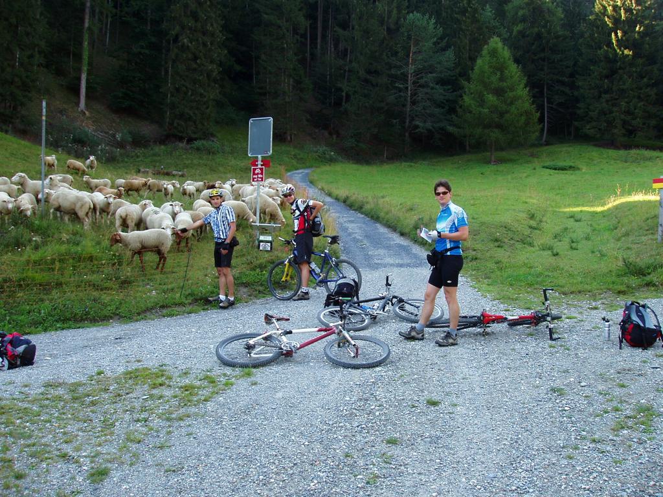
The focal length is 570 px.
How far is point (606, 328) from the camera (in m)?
7.664
